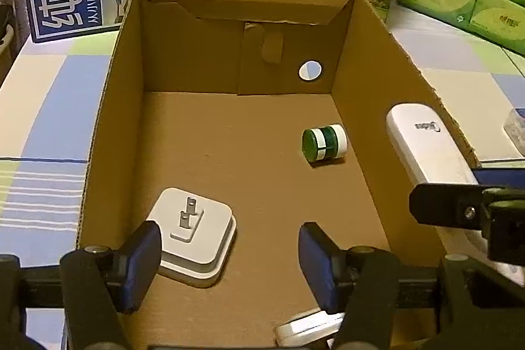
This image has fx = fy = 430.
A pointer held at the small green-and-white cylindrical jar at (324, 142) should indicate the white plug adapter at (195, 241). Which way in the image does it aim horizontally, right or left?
left
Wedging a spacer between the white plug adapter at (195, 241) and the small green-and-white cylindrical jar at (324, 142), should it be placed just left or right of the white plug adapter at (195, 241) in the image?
right
